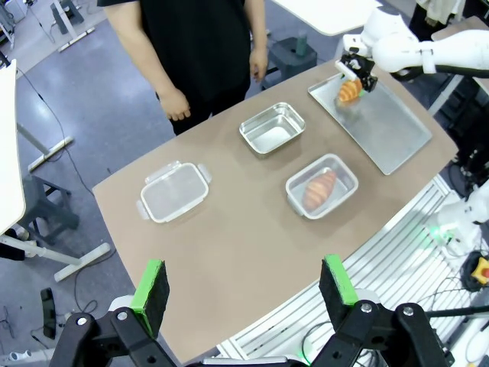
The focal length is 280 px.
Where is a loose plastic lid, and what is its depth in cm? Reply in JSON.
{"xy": [174, 200], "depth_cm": 78.0}
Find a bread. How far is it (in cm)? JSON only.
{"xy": [348, 92], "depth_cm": 88.7}
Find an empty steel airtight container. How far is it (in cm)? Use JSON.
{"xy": [273, 128], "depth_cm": 87.7}
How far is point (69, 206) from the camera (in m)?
1.707
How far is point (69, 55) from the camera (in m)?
2.367
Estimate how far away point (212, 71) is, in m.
0.846
